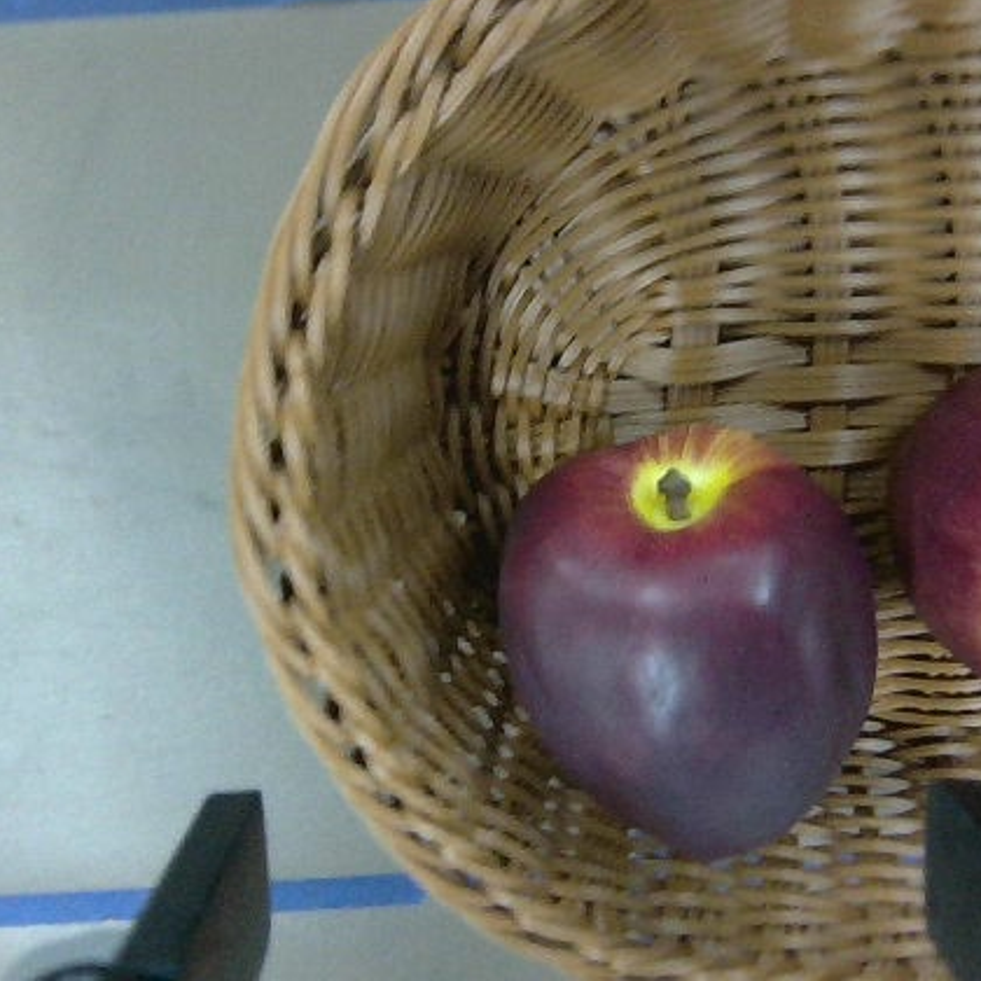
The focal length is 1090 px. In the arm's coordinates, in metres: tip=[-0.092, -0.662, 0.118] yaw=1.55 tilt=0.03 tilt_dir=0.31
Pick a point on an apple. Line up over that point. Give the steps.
Apple: pixel (687, 620)
Spot straight below the gripper: (566, 669)
Gap right in the picture ≈ 0.023 m
Gap up in the picture ≈ 0.011 m
Picture right, in the arm's axes = (cos(yaw), sin(yaw)) = (cos(1.55), sin(1.55)) = (0.021, 1.000)
Picture up, in the arm's axes = (-sin(yaw), cos(yaw)) = (-1.000, 0.021)
Move = gap right × picture right + gap up × picture up = 0.023 × (0.021, 1.000) + 0.011 × (-1.000, 0.021) = (-0.011, 0.023) m
Goal = tip + move = (-0.092, -0.662) + (-0.011, 0.023) = (-0.103, -0.639) m
Length of the move = √((-0.011)² + 0.023²) = 0.025 m
Lined up before the move (within 0.02 m)? 0.025 ≥ 0.02, so no
